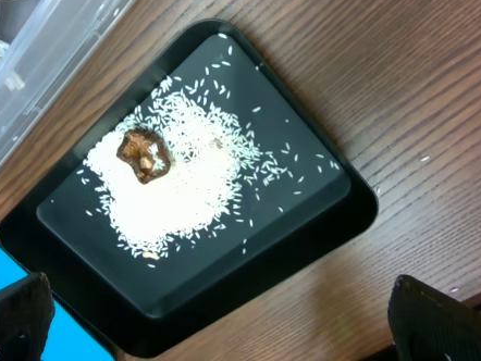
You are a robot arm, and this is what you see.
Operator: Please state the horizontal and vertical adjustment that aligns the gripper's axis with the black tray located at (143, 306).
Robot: To line the gripper up with the black tray located at (143, 306) in its own frame, it should move 79 mm left and 211 mm down.
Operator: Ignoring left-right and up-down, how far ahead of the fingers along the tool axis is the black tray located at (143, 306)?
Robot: The black tray located at (143, 306) is 195 mm ahead.
